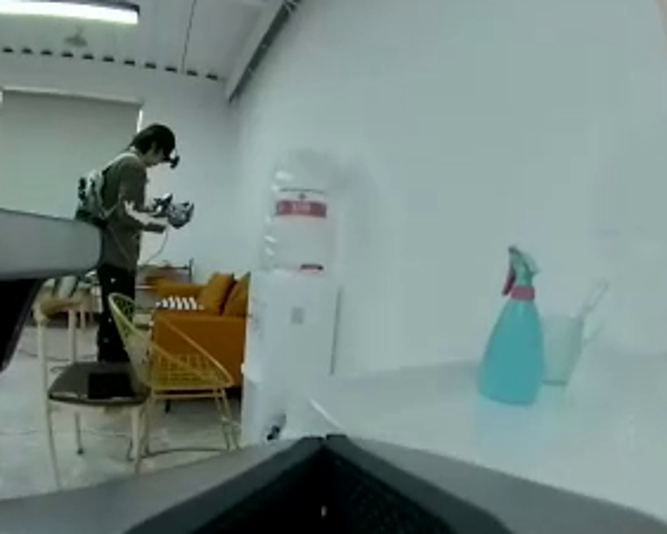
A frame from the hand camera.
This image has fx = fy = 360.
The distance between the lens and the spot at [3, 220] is 10.5 centimetres.
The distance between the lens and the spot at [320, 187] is 135.8 centimetres.
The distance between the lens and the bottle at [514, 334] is 42.9 centimetres.
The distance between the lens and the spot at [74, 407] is 97.6 centimetres.
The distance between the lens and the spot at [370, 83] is 128.4 centimetres.
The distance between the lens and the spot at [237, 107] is 378.2 centimetres.
